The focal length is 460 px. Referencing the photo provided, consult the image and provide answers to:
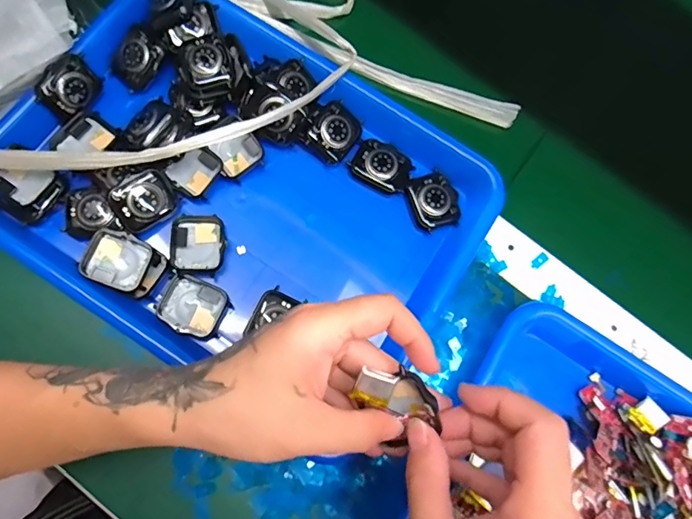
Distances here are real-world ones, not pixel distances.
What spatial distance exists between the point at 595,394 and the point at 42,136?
0.446 metres

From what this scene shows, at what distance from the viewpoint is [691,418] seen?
34.5 centimetres

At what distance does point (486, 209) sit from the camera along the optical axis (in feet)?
1.159

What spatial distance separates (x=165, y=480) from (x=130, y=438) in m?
0.091

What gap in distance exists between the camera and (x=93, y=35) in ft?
1.088

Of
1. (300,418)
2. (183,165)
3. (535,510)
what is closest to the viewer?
(535,510)

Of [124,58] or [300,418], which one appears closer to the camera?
[300,418]

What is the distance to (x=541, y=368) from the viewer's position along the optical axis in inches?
14.15

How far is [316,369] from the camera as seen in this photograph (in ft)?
0.729

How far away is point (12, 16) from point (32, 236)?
143 mm

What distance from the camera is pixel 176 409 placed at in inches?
8.55

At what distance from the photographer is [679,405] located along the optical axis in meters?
0.347

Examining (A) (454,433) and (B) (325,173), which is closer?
(A) (454,433)

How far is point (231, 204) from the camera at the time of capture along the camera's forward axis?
34.4cm

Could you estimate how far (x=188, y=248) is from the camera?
328 mm

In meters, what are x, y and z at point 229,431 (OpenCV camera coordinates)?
(-0.056, 0.082, 0.218)

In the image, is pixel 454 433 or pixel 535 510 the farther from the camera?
pixel 454 433

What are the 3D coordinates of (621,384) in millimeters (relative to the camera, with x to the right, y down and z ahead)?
(200, 92, 359)

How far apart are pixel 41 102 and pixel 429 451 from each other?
1.122 ft

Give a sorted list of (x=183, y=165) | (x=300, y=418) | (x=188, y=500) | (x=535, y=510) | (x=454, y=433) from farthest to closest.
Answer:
(x=183, y=165)
(x=188, y=500)
(x=454, y=433)
(x=300, y=418)
(x=535, y=510)

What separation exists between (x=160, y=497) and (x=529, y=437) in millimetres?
232

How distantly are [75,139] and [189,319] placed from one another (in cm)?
16.4

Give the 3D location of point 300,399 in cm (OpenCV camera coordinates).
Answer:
(-2.2, 6.7, 22.0)
